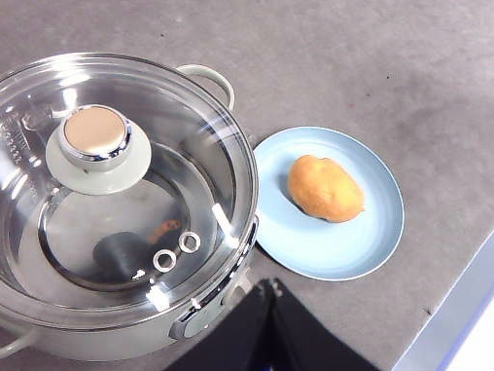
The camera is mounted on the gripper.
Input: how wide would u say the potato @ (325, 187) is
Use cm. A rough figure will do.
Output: 9 centimetres.
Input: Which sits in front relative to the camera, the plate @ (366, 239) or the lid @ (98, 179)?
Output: The lid.
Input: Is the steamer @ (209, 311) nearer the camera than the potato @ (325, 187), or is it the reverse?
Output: The steamer.
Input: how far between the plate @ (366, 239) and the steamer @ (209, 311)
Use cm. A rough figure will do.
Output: 23 centimetres.
